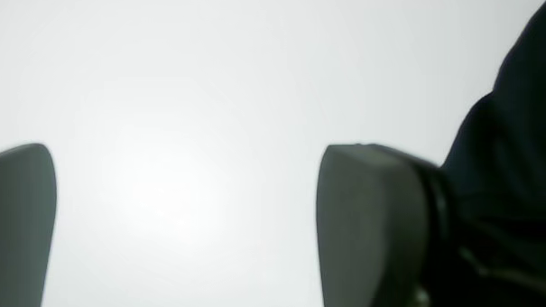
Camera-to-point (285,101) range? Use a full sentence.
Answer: In this image, the depth of point (285,101) is roughly 344 millimetres.
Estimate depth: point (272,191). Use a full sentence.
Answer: From where the picture was taken, point (272,191) is about 312 millimetres away.
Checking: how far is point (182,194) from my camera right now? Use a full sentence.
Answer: From the viewpoint of this photo, point (182,194) is 332 millimetres away.
